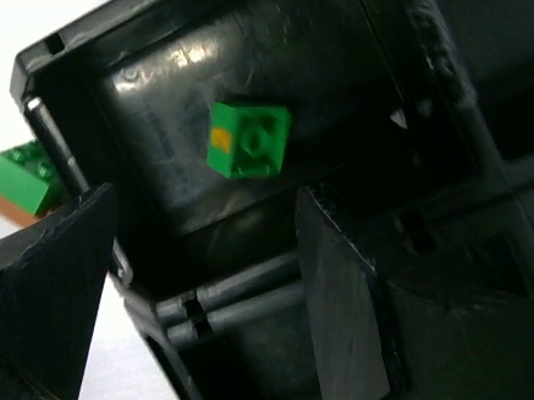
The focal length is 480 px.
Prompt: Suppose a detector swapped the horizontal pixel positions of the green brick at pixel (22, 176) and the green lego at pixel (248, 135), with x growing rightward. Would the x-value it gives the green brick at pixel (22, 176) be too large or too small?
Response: too large

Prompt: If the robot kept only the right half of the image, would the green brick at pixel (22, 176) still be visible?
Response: no

